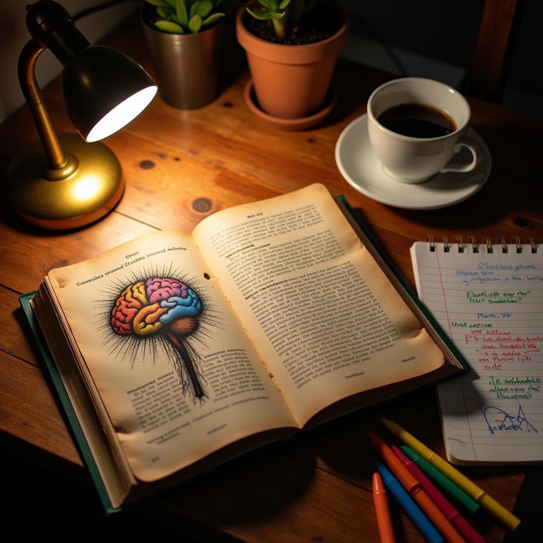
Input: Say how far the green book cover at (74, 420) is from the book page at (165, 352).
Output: Approx. 8.5cm
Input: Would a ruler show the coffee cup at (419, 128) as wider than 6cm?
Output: Yes
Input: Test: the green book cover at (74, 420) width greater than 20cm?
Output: Yes
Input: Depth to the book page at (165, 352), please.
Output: Approx. 66.2cm
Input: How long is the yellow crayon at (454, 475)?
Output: Approx. 12.7cm
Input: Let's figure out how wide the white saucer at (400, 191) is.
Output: Approx. 13.9cm
